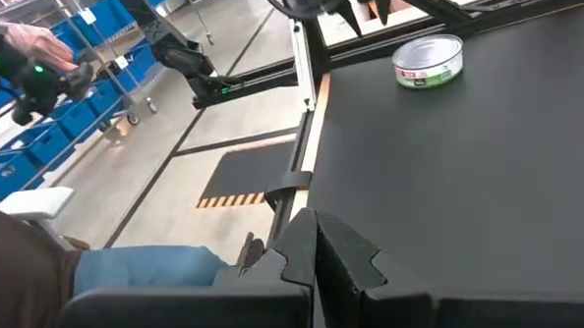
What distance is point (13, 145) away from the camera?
8.038ft

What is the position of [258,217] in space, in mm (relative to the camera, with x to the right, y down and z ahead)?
(-165, 260, 1543)

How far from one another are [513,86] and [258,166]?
1.564 metres

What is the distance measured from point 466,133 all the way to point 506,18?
240 mm

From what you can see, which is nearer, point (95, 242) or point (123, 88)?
point (95, 242)

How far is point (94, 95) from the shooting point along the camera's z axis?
276.2 cm

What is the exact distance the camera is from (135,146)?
280.2 centimetres

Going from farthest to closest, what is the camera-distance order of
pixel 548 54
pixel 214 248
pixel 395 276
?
pixel 214 248
pixel 548 54
pixel 395 276

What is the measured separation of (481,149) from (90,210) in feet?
8.439

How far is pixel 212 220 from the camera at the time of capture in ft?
5.461

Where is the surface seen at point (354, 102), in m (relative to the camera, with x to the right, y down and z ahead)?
(0.088, -0.086, 0.452)

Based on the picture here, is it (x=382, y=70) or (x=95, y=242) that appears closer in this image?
(x=382, y=70)

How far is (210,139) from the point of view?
2.336 metres

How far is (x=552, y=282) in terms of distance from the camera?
0.210 meters

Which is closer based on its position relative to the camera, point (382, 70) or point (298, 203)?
point (298, 203)

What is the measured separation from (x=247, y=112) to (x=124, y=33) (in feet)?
6.277

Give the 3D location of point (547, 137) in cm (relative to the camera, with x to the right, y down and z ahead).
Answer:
(23.2, -2.4, 29.2)

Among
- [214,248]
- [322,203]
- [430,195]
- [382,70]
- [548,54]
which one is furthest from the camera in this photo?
[214,248]

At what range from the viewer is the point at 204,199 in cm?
182.3

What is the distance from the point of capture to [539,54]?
1.240ft

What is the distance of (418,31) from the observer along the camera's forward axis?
1.636 feet

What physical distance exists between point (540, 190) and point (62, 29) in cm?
340.8

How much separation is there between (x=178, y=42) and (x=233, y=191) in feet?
4.176
